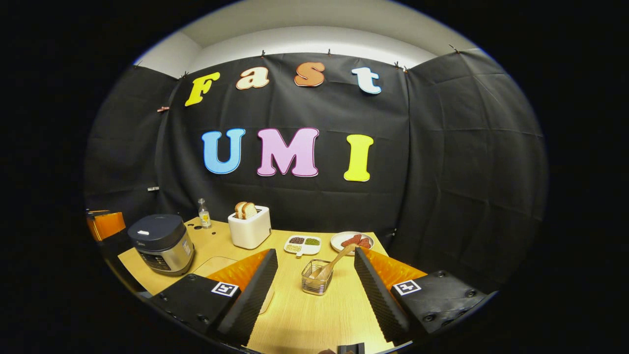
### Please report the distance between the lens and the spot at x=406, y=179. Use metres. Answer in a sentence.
Relative to the camera, the spot at x=406, y=179 sits at a depth of 0.913 metres.

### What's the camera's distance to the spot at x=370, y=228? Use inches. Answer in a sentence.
The camera is separated from the spot at x=370, y=228 by 37.0 inches.

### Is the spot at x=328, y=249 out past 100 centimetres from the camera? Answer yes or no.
no

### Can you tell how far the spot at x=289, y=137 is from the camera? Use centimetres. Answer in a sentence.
From the lens, the spot at x=289, y=137 is about 84.3 centimetres away.

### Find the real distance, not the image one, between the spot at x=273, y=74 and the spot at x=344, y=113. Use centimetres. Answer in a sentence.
As the crow flies, the spot at x=273, y=74 to the spot at x=344, y=113 is 54.9 centimetres.

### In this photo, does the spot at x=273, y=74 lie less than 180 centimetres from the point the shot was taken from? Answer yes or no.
yes

